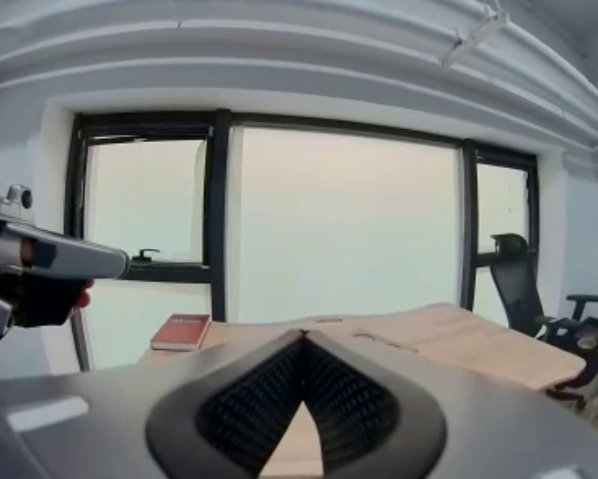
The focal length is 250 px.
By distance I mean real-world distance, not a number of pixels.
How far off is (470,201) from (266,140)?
1442mm

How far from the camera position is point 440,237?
1581mm

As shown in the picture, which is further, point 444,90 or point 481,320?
point 444,90

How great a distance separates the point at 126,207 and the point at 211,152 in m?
0.606

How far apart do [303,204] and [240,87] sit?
0.720m

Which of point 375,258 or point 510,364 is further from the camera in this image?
point 375,258

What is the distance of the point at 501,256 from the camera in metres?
1.250

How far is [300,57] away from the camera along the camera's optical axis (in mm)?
992

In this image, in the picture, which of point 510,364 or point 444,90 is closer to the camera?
point 510,364

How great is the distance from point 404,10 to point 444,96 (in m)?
0.634

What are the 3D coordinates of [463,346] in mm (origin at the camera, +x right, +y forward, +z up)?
(596, 774, -406)

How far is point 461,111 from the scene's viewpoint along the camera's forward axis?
1.157 metres

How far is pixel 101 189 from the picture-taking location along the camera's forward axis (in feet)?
4.009

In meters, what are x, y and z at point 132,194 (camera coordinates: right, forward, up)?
(-0.960, 1.251, 0.239)

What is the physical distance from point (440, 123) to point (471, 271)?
3.466 ft

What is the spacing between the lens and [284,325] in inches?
41.45

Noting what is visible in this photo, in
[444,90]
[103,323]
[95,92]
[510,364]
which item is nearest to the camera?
[510,364]

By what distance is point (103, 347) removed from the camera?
125.9cm

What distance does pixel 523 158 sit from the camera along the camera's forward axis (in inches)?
61.97

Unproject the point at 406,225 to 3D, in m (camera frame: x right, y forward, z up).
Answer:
(0.706, 1.530, 0.082)

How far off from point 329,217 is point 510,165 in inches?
63.78

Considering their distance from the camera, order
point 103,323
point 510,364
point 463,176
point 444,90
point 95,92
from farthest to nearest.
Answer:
point 463,176, point 103,323, point 444,90, point 95,92, point 510,364

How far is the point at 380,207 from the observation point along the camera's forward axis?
1.490 metres
